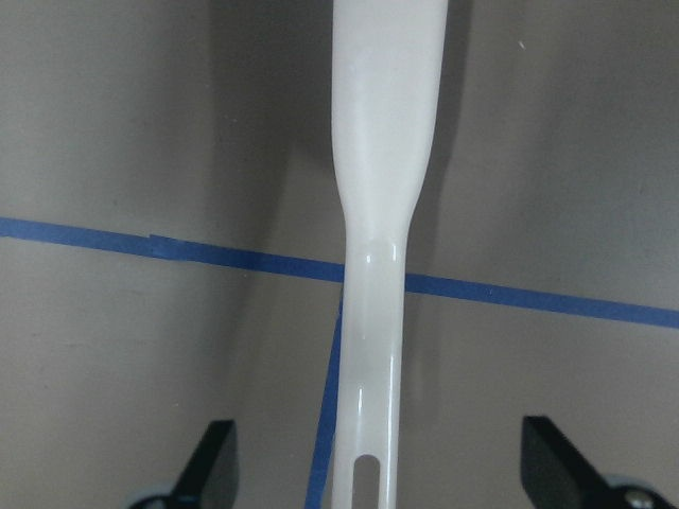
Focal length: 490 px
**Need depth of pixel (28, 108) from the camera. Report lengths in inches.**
8.5 inches

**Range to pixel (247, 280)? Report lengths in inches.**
9.6 inches

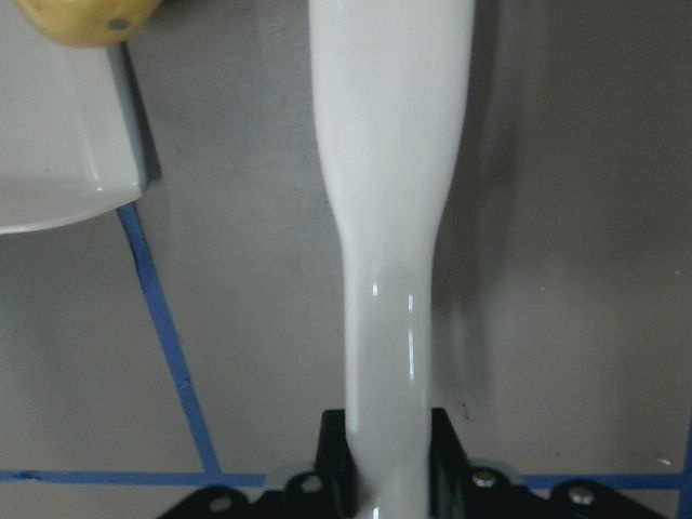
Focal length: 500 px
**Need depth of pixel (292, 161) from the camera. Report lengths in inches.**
7.7 inches

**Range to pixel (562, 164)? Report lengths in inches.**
7.1 inches

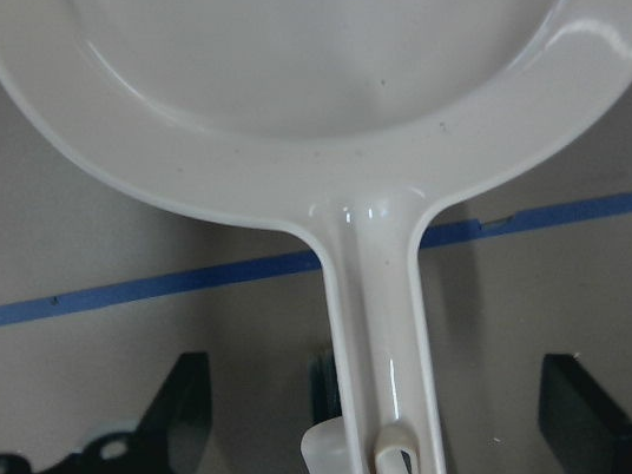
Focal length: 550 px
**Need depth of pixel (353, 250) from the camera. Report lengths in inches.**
7.3 inches

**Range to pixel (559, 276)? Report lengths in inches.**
9.6 inches

